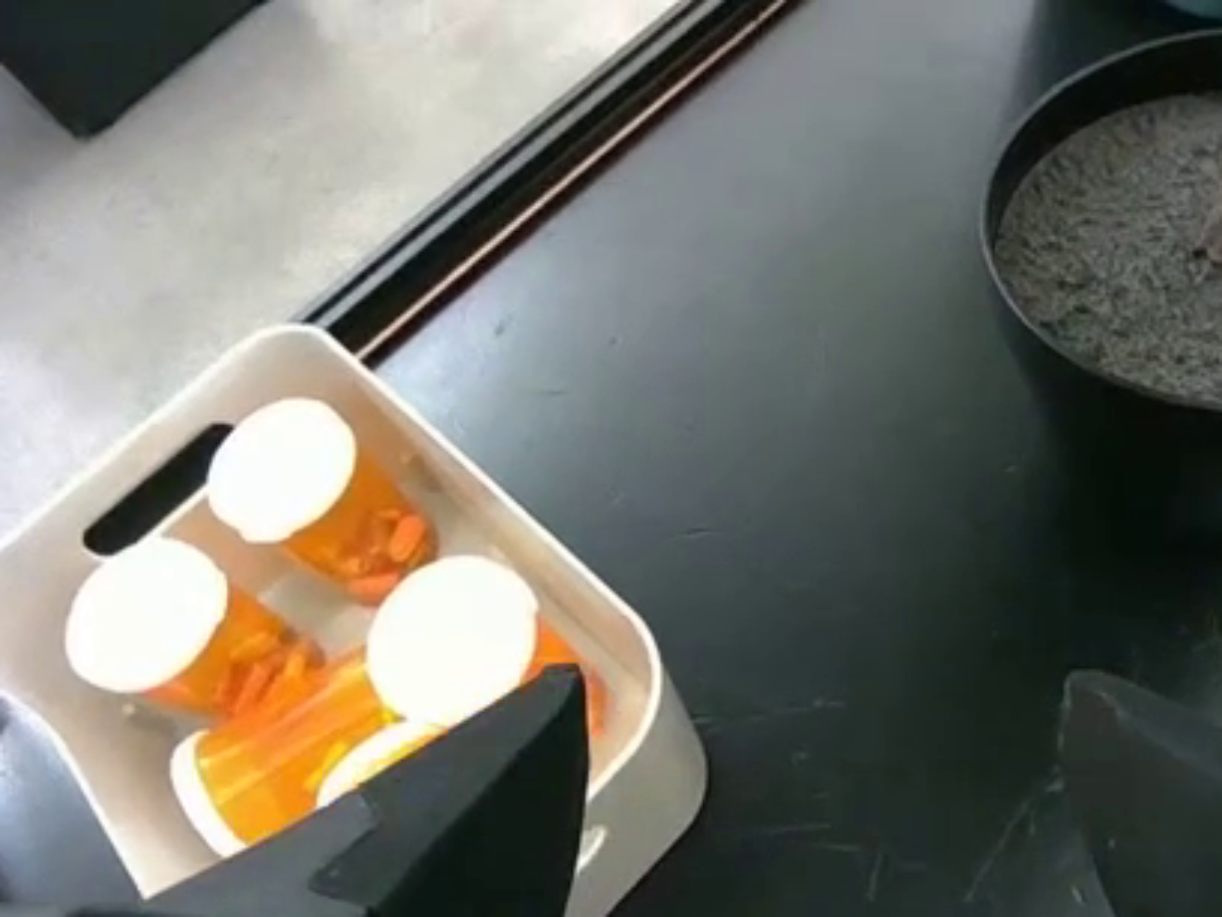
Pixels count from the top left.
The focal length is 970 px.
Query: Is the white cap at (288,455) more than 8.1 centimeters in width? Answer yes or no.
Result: no
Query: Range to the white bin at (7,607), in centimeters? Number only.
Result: 29.6
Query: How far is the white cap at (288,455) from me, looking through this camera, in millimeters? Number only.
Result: 296
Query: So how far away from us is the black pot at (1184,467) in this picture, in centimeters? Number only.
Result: 24.0
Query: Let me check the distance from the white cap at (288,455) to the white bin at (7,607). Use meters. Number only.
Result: 0.099
